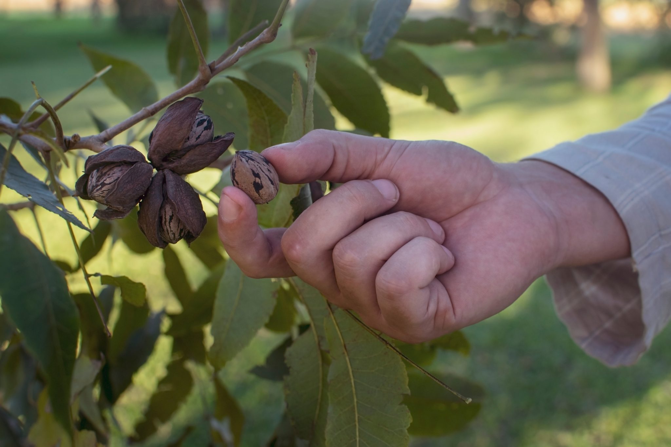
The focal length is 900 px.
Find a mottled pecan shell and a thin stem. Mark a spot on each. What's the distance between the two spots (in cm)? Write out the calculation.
Mottled pecan shell: pixel (254, 176), depth ≈ 37.4 cm
Thin stem: pixel (76, 245), depth ≈ 37.6 cm
Difference across the image ≈ 8.0 cm
Depth difference = 37.6 - 37.4 = 0.2 cm
Total distance = √(difference across the image² + depth difference²) = √(8.0² + 0.2²) = 8.0 cm
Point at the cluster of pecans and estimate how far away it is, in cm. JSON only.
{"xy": [162, 188], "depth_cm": 37.9}
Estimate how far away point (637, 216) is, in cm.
52.4
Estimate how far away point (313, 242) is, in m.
0.398
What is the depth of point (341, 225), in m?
0.400
